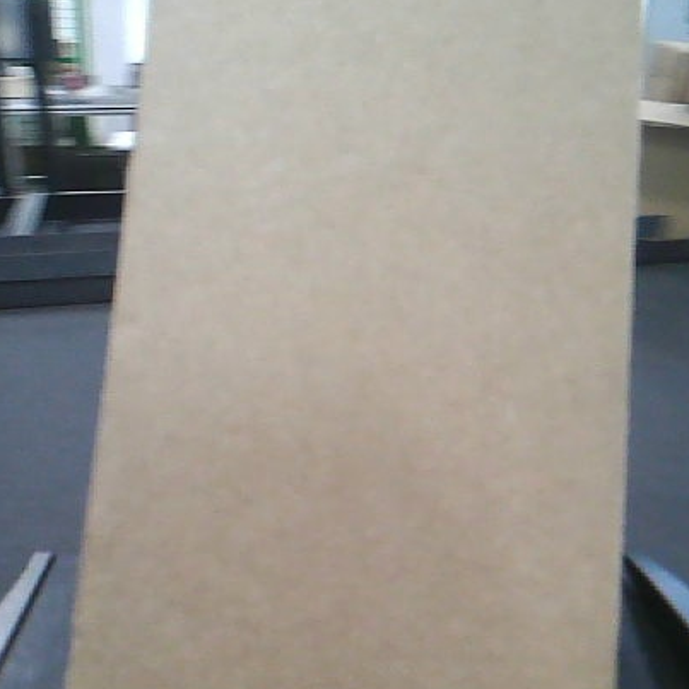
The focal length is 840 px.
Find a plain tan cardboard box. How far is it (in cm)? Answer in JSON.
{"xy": [365, 406], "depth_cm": 10.7}
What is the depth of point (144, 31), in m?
0.097
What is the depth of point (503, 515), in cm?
10.1
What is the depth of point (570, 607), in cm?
9.4
